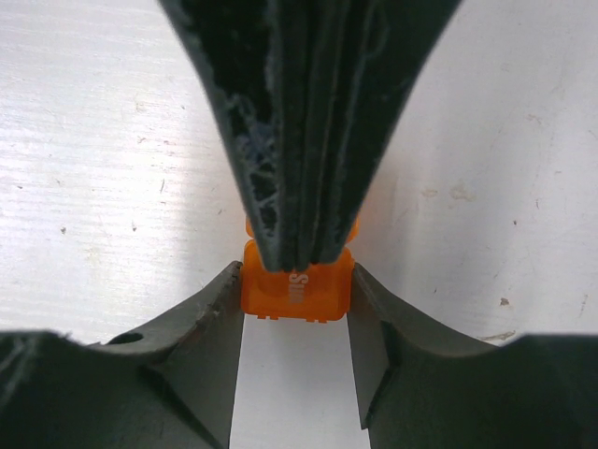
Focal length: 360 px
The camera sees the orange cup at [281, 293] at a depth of 13.0 cm.
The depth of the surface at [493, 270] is 15.7 cm.
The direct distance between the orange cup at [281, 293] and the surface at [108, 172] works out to 8.5 cm.
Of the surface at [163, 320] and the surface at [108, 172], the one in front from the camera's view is the surface at [163, 320].
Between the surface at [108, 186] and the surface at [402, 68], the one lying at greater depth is the surface at [108, 186].
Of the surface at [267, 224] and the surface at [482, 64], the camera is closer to the surface at [267, 224].
